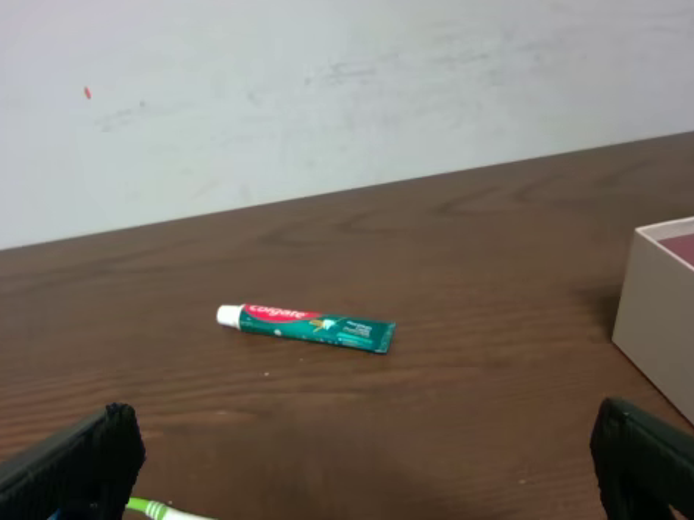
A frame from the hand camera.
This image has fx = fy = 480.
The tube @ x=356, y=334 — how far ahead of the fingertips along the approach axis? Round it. 9 inches forward.
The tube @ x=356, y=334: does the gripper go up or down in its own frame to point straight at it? Down.
